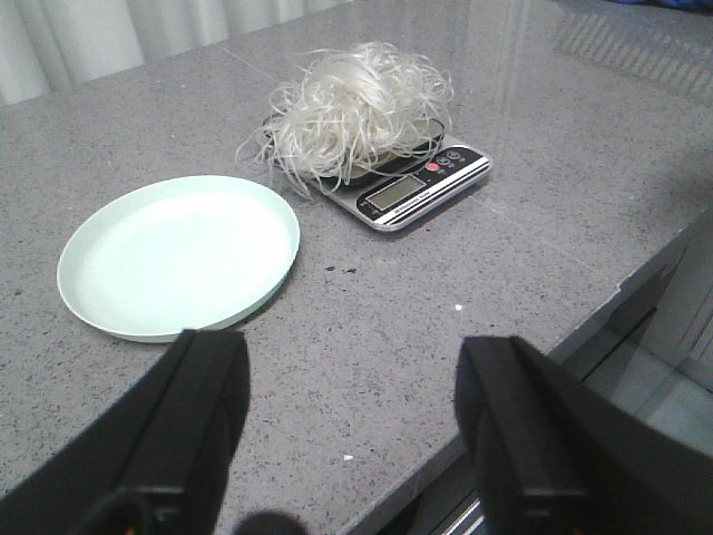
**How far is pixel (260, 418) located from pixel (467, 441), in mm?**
259 mm

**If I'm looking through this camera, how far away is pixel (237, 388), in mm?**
103 mm

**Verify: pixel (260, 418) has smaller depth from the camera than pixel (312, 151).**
yes

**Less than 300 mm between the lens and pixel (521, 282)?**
no

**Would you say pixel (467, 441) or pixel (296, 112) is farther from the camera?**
pixel (296, 112)

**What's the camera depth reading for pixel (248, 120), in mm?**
619 mm

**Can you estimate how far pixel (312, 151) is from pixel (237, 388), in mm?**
367 mm

